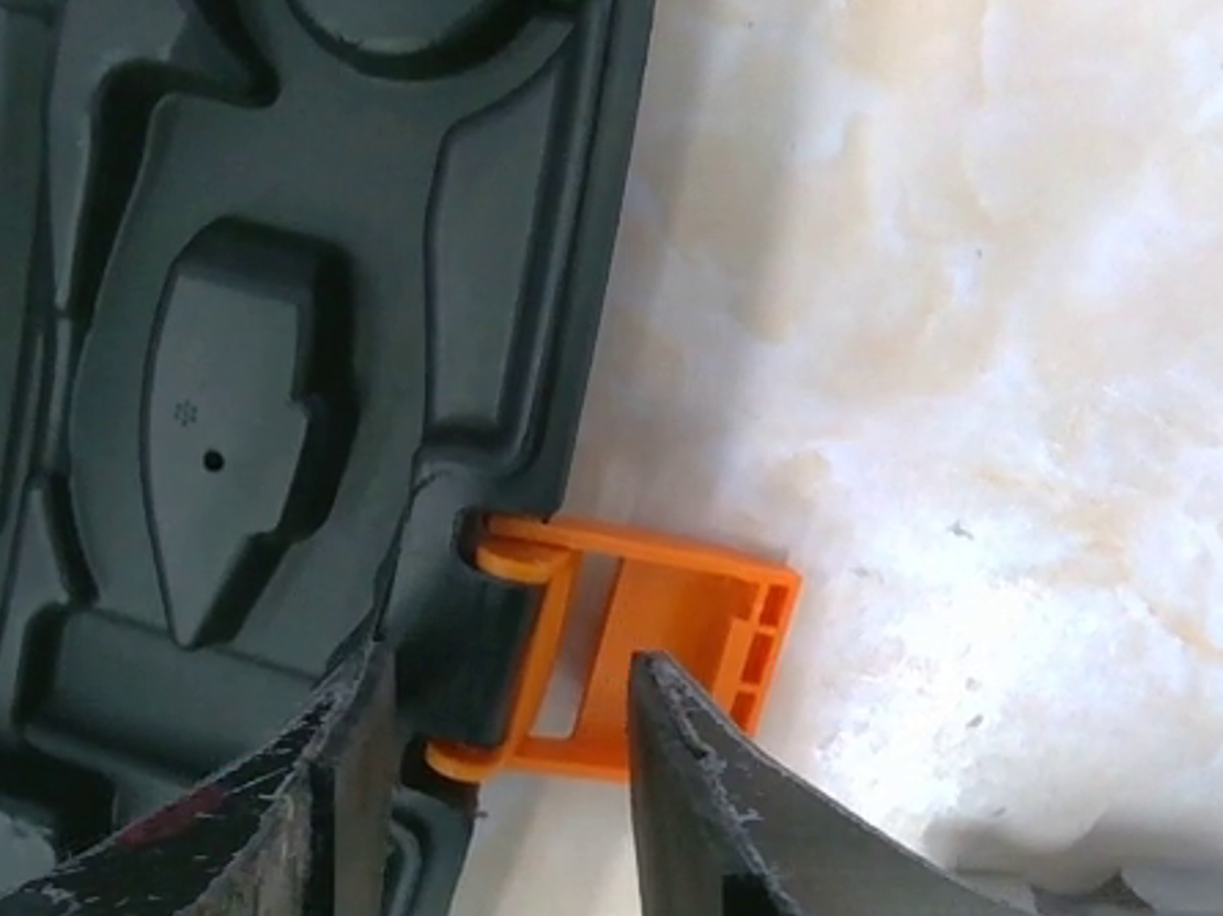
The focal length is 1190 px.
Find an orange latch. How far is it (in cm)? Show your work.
Pixel: (697, 601)
Endpoints: (589, 776), (645, 533)
Size in the image = sqrt((645 - 589)**2 + (776 - 533)**2) = 249 px
Physical size ~ 3.7 cm
Distance from the camera = focal length * physical size / size in the image = 1190 * 3.7 / 249 = 17.7 cm
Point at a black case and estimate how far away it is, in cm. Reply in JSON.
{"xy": [4, 196], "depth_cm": 17.4}
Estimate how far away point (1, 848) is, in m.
0.172
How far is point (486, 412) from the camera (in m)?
0.156
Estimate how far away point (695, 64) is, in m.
0.169
